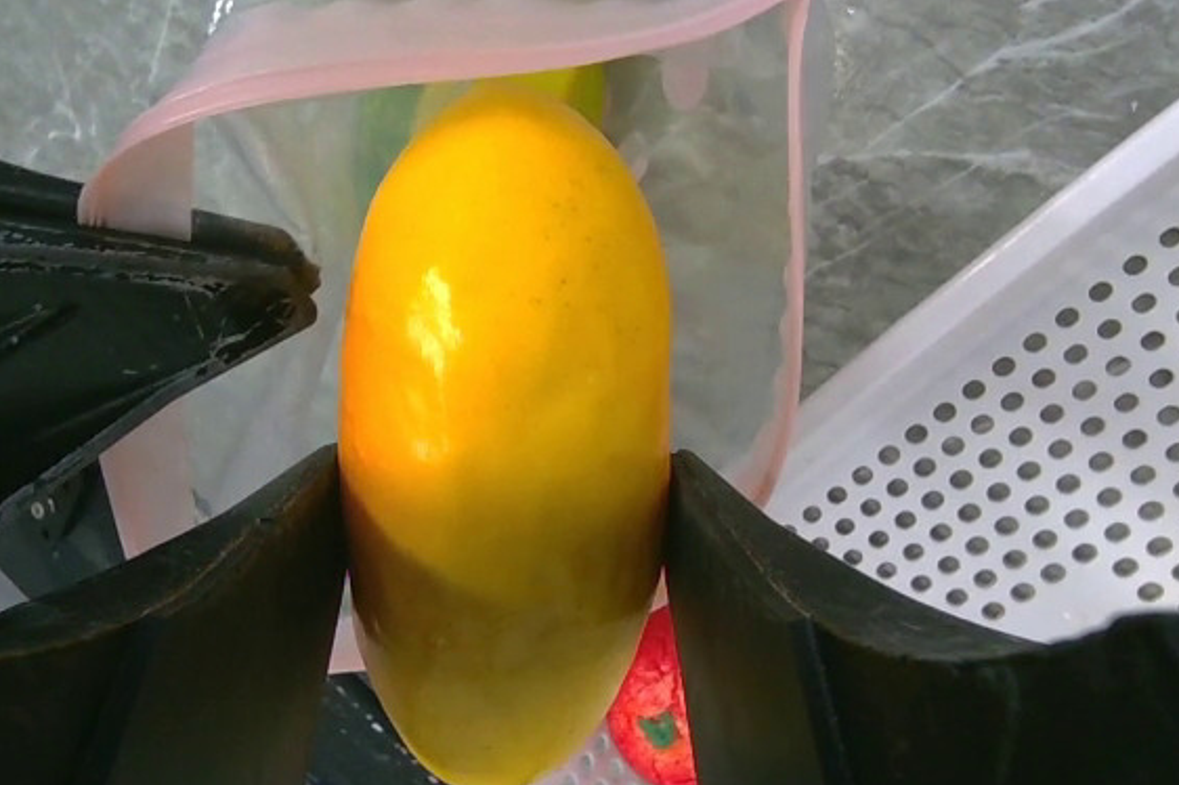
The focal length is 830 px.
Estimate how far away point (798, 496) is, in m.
0.307
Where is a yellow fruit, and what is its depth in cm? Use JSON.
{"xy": [506, 341], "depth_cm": 10.6}
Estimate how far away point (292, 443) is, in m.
0.407
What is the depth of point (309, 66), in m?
0.105
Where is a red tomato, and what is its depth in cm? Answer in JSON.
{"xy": [647, 723], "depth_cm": 27.7}
